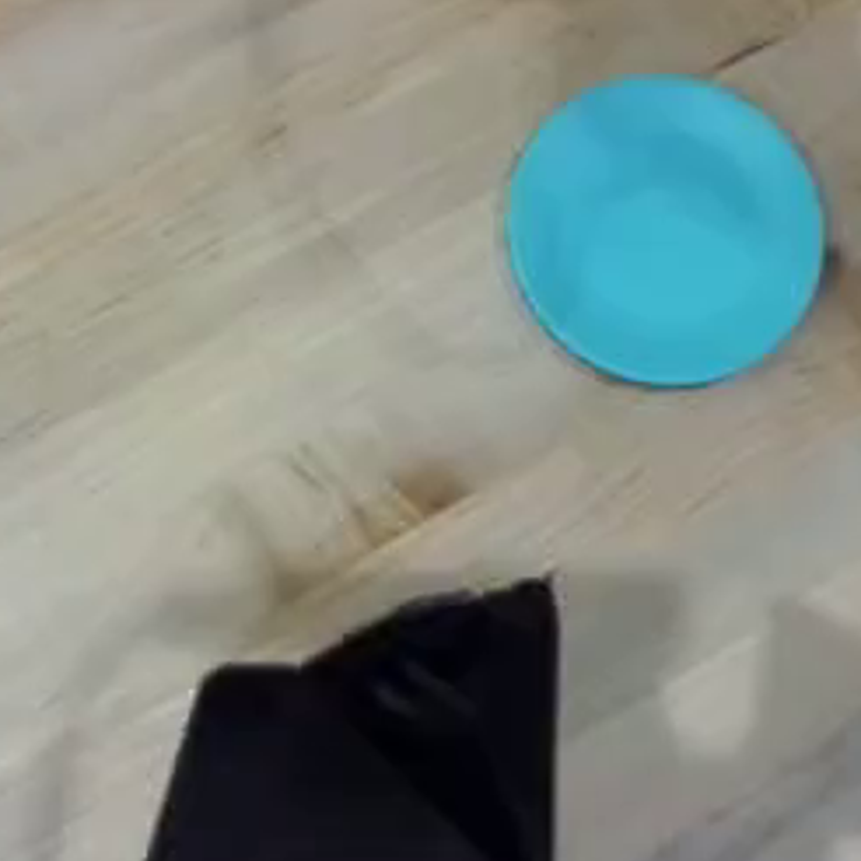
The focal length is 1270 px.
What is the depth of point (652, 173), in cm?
46.1
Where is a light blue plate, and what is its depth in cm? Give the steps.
Location: (663, 208)
Opposite edges: (505, 231), (820, 231)
Span in pixels = 820 - 505 = 315 px
Real span ≈ 11.5 cm
Depth = focal length × real span / span in pixels = 1270 × 11.5 / 315 = 46.4 cm
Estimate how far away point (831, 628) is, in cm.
45.2
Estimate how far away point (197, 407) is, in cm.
43.6
